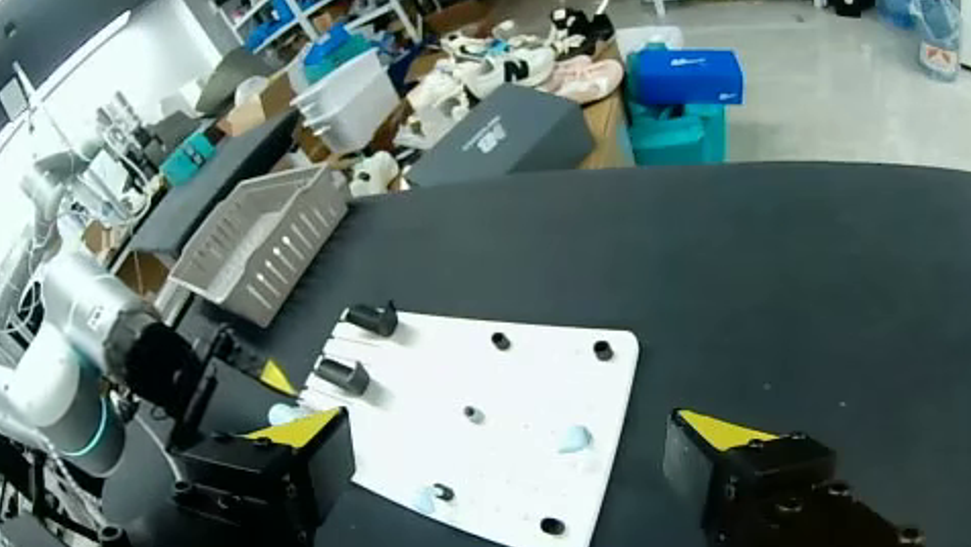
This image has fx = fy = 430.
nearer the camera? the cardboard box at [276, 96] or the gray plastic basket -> gray plastic basket
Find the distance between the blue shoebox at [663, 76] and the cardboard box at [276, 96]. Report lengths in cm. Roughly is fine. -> 193
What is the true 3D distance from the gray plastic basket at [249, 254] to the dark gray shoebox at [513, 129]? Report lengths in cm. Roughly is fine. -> 55
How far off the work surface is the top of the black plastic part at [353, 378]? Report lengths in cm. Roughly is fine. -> 4
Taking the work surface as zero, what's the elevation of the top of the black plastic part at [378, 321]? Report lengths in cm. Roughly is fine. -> 4
